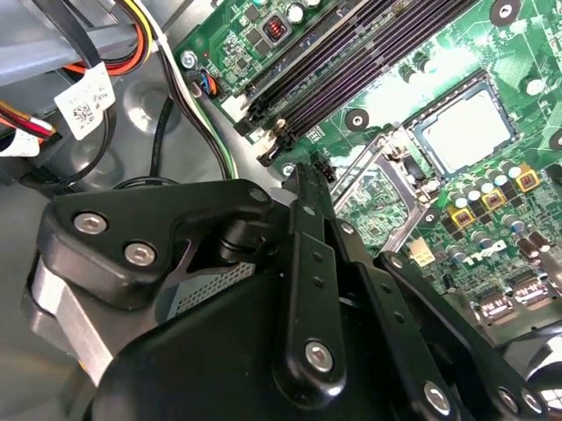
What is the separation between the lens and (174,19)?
0.159 m

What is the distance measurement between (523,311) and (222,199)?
0.230m

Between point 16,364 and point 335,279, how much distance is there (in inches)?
5.87

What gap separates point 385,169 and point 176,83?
11.3 centimetres

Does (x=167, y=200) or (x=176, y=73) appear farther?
(x=176, y=73)

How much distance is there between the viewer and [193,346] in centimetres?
6.1

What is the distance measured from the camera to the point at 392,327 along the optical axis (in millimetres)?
79

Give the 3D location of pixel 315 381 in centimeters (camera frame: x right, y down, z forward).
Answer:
(0.6, 3.0, 5.9)

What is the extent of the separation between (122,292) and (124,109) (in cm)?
14.5

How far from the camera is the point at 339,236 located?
0.391 ft

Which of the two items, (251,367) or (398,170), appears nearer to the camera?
(251,367)

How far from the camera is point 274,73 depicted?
14.2cm

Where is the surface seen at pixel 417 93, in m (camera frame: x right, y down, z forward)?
(0.066, -0.056, 0.167)

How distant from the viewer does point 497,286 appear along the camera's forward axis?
22.8cm

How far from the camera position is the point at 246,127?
0.158 m

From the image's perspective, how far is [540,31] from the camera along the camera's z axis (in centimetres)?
15.1

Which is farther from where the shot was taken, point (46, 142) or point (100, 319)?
point (46, 142)

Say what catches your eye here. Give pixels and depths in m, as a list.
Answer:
- cpu [462,132]: 0.169 m
- dark square surround [427,151]: 0.177 m
